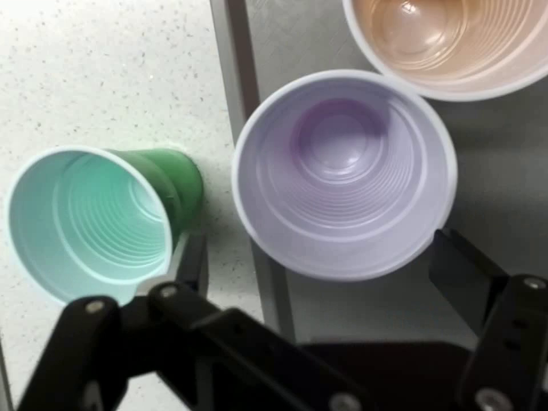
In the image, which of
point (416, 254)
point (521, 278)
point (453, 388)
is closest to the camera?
point (453, 388)

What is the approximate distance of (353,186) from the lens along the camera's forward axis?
0.276 metres

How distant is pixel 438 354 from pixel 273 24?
24.1 cm

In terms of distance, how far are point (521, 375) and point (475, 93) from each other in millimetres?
110

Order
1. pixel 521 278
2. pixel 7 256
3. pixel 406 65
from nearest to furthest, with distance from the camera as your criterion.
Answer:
pixel 521 278 → pixel 406 65 → pixel 7 256

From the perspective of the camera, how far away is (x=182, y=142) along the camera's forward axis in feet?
0.997

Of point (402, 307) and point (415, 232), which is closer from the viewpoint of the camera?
point (415, 232)

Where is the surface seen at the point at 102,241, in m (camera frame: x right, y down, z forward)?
(-0.110, 0.023, 0.261)

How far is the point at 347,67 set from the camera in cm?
28.0

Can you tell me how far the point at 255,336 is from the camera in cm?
9.1

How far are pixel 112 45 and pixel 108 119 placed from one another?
0.172ft

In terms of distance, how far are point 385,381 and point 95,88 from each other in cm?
29.1

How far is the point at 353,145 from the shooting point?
28.6 centimetres

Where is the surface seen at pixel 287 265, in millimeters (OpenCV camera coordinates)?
(6, 27, 186)

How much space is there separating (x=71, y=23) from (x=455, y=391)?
325 mm

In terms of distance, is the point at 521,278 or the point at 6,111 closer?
the point at 521,278

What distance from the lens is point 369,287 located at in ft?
1.026

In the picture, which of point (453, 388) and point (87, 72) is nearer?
point (453, 388)

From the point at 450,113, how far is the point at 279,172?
0.122m

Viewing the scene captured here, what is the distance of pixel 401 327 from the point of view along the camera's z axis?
31.8cm

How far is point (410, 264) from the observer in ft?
1.001

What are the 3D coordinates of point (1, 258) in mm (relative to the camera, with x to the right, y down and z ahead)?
(-237, 46, 347)

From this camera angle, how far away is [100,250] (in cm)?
25.5
